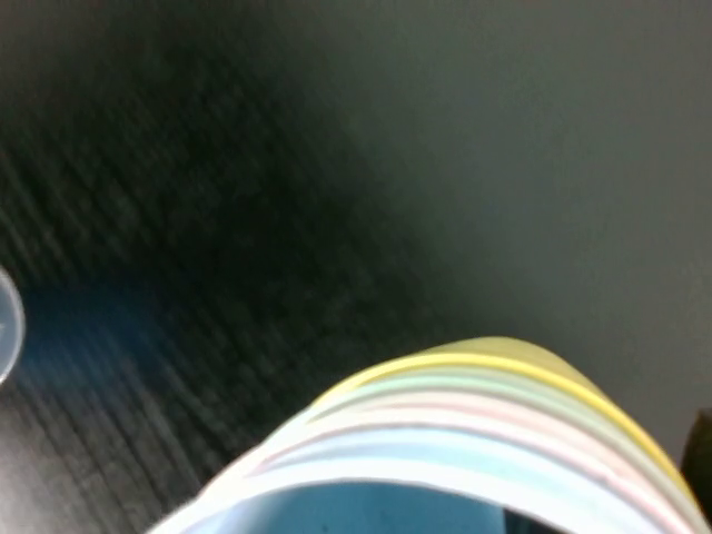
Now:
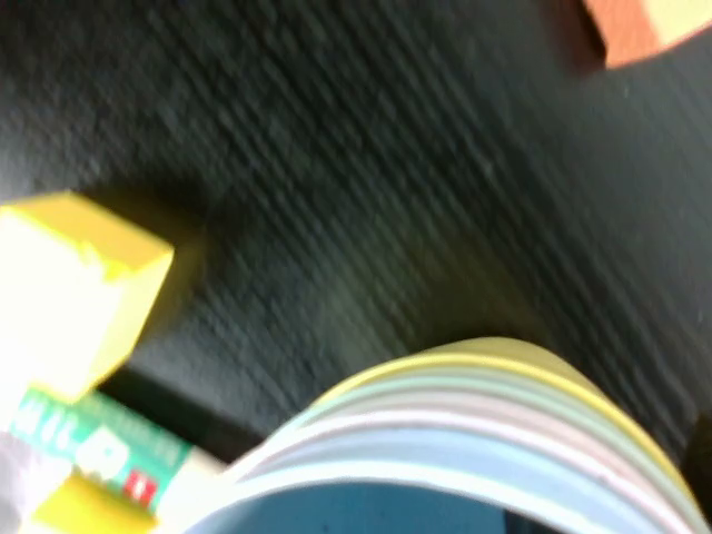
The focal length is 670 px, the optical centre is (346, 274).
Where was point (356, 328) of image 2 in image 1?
out of view
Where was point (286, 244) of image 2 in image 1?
out of view
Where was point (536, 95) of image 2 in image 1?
out of view
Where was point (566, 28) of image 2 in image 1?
out of view
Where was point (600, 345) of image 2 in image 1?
out of view
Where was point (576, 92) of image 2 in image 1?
out of view
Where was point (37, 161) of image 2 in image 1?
out of view
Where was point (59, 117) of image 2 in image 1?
out of view
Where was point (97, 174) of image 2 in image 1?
out of view
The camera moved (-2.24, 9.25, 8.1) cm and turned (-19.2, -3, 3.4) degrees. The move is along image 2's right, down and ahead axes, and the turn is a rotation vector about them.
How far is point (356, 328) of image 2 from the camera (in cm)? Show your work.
Match in image 1: out of view, so can't triangulate
Depth by eye ≈ 21.4 cm
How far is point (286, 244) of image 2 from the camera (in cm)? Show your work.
Match in image 1: out of view, so can't triangulate
Depth by eye ≈ 21.0 cm
